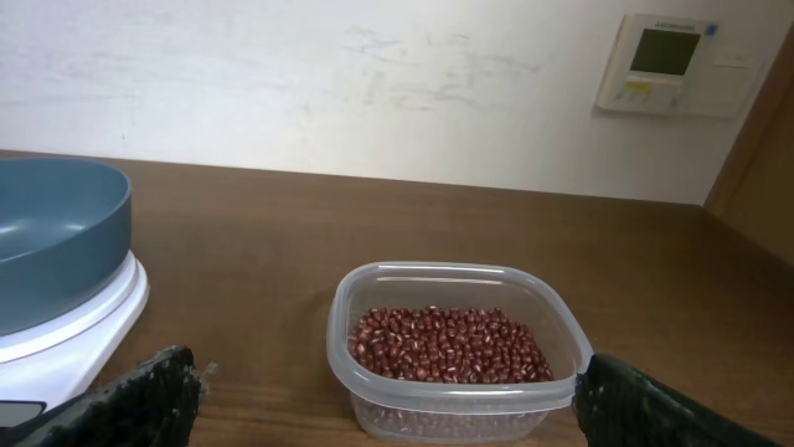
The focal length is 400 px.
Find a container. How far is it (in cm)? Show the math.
Location: (410, 411)
Opposite edges: (326, 352), (591, 352)
Apparent size = 591 − 326 = 265 px
True size ≈ 15.8 cm
Depth = focal length × true size ÷ apparent size = 400 × 15.8 ÷ 265 = 23.8 cm
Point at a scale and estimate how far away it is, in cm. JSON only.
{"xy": [56, 353], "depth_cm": 26.1}
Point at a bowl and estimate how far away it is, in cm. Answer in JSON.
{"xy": [65, 194], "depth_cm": 34.2}
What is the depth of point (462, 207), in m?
0.57
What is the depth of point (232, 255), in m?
0.41
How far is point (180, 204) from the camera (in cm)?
49.7
